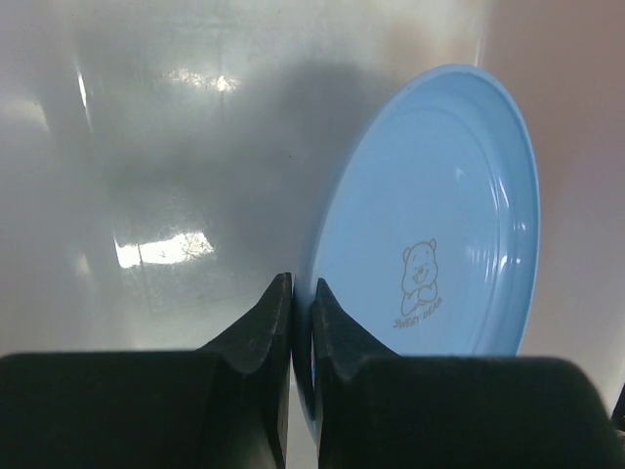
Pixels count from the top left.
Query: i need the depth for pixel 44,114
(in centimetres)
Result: 16.7 cm.
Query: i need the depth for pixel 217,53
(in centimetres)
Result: 18.6 cm.
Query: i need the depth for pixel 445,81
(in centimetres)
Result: 16.5 cm.
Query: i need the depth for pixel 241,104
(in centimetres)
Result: 20.0 cm.
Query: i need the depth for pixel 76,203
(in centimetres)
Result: 18.5 cm.
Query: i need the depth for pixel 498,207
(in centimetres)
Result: 22.8 cm.
